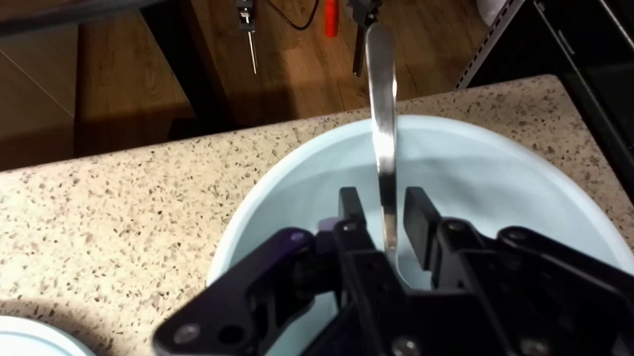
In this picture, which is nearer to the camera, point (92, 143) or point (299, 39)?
point (92, 143)

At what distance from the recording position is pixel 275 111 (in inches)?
47.95

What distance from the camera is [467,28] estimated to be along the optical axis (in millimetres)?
1316

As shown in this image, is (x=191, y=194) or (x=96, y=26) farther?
(x=96, y=26)

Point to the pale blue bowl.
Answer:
[439, 123]

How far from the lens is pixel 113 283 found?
0.229 metres

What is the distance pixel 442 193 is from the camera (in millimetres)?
212

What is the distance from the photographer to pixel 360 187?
0.212 m

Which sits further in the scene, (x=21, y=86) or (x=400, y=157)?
(x=21, y=86)

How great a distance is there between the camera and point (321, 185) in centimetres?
19.9

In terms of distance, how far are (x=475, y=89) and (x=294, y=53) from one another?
1.097 m

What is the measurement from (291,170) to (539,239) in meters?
0.103

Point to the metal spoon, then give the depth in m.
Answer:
[382, 109], 0.174 m

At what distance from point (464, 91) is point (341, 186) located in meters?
0.151

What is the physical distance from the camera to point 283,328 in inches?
4.48

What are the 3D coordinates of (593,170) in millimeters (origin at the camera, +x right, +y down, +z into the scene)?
(199, -6, 264)

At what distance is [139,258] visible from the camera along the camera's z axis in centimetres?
23.4

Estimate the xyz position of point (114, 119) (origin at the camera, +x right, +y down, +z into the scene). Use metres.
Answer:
(-0.668, -0.192, 1.182)

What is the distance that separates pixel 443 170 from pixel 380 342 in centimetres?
14.7
